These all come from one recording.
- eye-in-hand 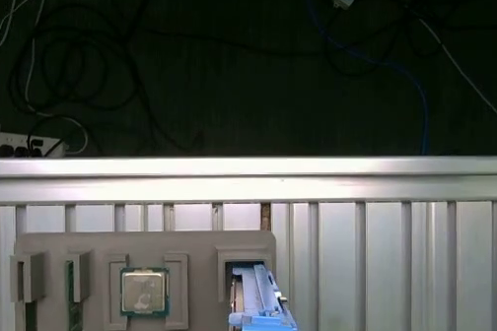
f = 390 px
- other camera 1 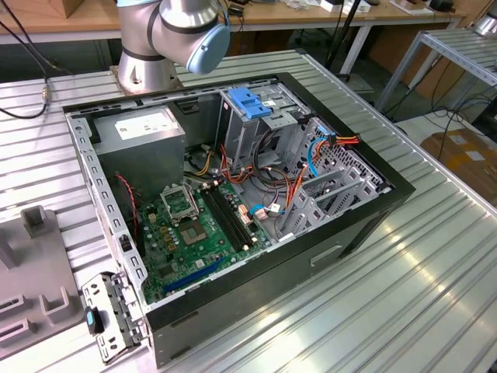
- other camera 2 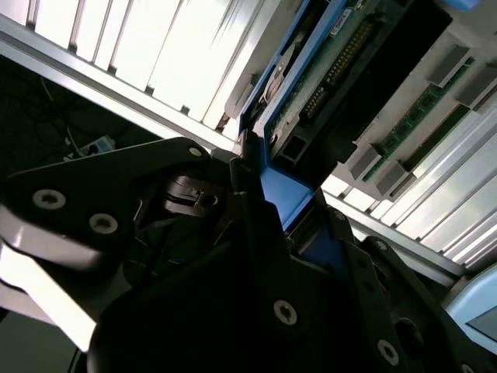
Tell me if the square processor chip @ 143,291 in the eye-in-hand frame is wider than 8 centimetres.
nope

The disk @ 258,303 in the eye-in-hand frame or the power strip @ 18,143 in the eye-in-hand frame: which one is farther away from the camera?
the power strip

